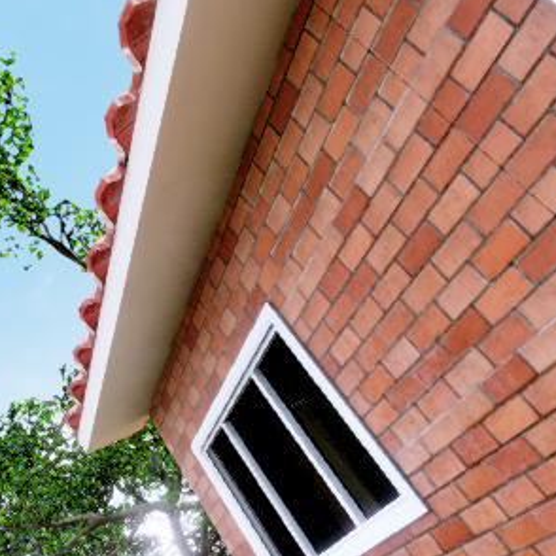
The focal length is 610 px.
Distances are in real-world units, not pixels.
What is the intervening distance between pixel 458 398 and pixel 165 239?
1.83 m

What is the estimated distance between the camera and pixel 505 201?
7.75 feet

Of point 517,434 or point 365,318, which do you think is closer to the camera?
point 517,434

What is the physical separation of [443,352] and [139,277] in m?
1.87

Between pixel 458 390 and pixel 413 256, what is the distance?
2.03ft

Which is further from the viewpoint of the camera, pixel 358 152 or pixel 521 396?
pixel 358 152

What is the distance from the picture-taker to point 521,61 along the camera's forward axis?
7.21 ft

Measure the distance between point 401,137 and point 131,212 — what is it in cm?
150

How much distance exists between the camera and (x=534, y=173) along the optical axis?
89.0 inches

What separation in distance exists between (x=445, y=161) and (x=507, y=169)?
0.25m

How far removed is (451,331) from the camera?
269cm

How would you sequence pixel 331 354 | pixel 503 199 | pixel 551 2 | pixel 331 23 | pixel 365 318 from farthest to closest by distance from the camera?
pixel 331 354 > pixel 365 318 > pixel 331 23 > pixel 503 199 > pixel 551 2

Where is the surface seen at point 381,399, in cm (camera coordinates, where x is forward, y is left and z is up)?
(313, -50, -63)

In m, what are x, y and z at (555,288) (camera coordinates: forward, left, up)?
(2.31, -0.96, -0.05)

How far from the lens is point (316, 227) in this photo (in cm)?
314

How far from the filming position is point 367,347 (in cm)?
310

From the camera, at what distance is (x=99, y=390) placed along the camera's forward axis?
181 inches

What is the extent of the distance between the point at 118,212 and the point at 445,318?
1.99 meters

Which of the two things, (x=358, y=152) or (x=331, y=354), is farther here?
(x=331, y=354)

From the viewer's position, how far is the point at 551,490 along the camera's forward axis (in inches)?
99.8

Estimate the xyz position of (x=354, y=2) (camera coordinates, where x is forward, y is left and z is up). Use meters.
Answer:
(2.62, -0.29, 1.11)

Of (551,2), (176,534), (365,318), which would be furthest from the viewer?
(176,534)

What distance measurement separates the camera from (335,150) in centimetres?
291
